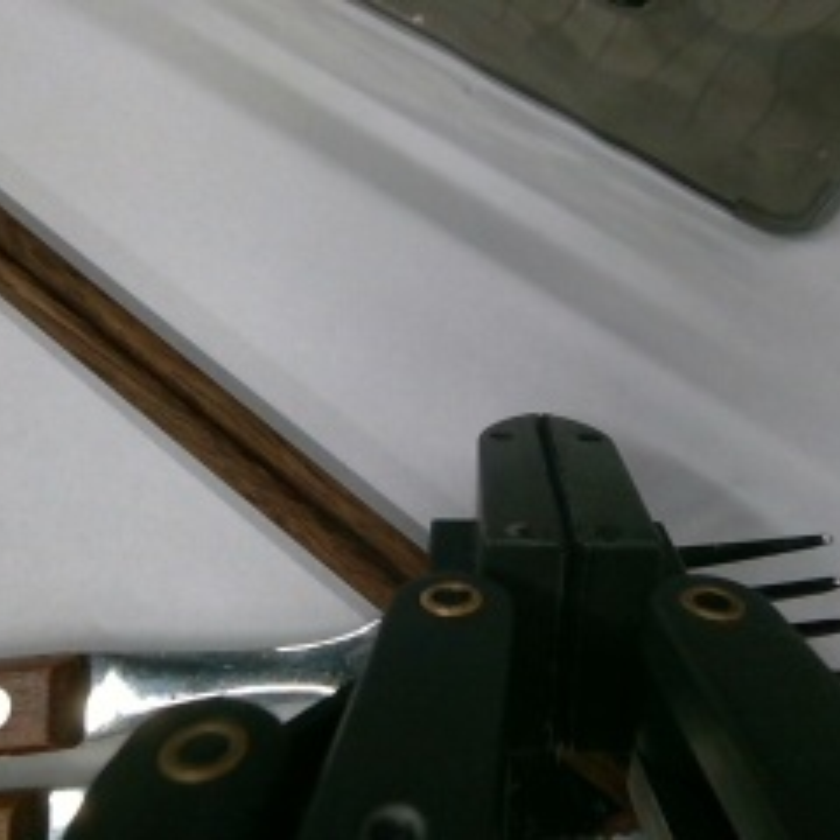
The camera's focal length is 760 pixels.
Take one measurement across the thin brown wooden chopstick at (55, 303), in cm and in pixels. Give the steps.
Actual size ≈ 1.2 cm
Opposite edges: (38, 326), (80, 274)
Apparent size = sqrt((80 - 38)^2 + (326 - 274)^2) = 67 px
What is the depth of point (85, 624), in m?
0.116
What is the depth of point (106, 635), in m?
0.116
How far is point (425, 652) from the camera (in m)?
0.061
